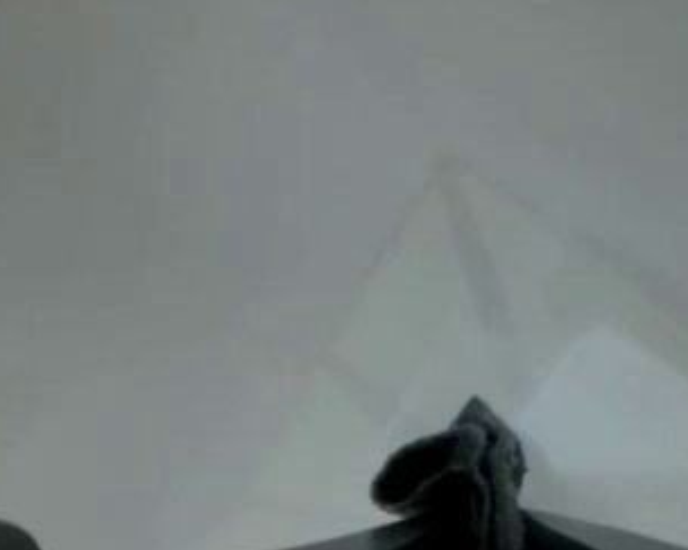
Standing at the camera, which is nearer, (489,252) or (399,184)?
(489,252)

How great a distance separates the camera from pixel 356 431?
5.90 inches

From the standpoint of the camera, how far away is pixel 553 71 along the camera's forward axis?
0.131m

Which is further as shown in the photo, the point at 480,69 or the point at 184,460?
the point at 184,460

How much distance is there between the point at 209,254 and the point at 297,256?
2.39 inches

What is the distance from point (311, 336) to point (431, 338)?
6.2 centimetres

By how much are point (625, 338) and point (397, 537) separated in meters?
0.103

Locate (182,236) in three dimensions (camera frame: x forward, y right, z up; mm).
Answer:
(225, -100, 25)

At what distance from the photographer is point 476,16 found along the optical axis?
0.529 ft

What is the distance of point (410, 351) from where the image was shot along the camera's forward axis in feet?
0.466

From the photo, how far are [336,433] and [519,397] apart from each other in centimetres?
8.8

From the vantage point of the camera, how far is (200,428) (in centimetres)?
19.9

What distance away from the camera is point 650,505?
0.071 meters

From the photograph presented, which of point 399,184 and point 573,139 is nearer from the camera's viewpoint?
point 573,139

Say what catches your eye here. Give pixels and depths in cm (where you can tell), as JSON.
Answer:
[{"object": "dark cloth", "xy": [462, 474]}, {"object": "white inner wall", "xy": [453, 100], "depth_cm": 15.7}]

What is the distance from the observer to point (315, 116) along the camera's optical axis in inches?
7.88

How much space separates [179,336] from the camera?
21.1 cm

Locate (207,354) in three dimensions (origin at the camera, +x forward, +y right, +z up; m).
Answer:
(0.201, -0.079, -0.042)
